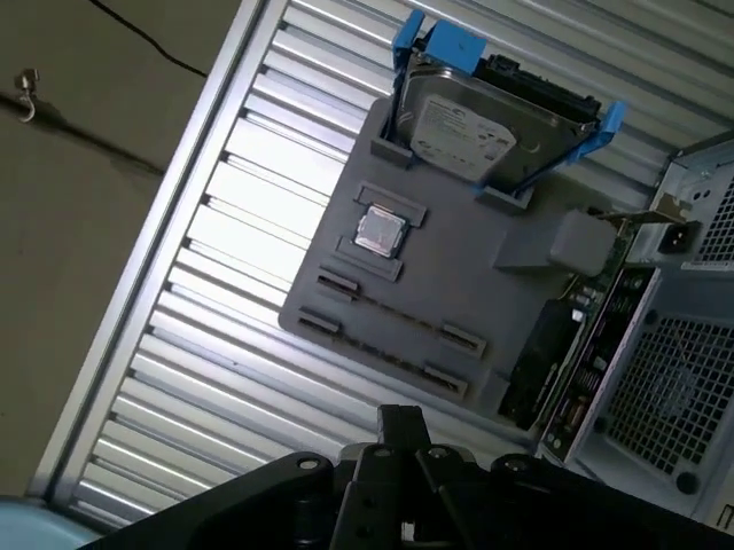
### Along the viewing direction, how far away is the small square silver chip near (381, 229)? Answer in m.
0.357 meters

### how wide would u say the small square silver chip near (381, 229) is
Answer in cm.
3.6 centimeters

